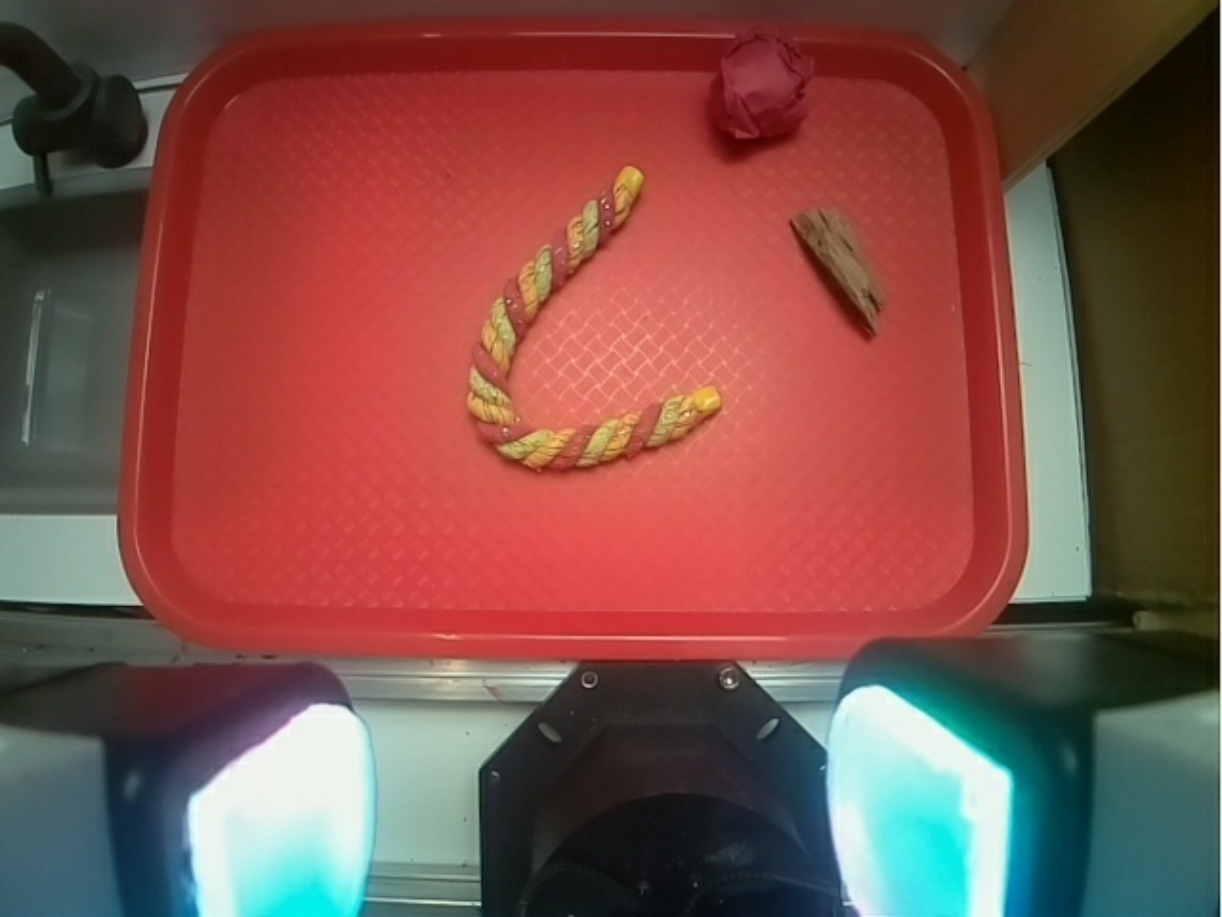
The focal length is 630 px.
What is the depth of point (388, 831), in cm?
28.3
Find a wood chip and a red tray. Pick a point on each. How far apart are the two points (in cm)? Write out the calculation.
Wood chip: pixel (825, 230), depth: about 29.0 cm
Red tray: pixel (358, 180), depth: about 30.8 cm
Offset in the image plane: about 22.9 cm
Depth offset = 30.8 - 29.0 = 1.8 cm
Distance = sqrt(offset in the image plane^2 + depth offset^2) = sqrt(22.9^2 + 1.8^2) = 23.0 cm
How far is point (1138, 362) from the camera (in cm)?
26.5
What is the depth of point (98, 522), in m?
0.297
